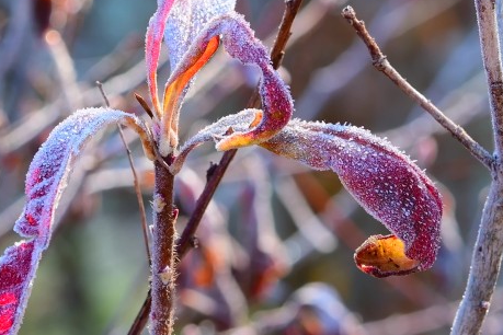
| approx. length of the thin branch at column 135, row 181 (mm) | 35 |
| the thin branch at column 135, row 181 distance to camera (mm) | 249 |
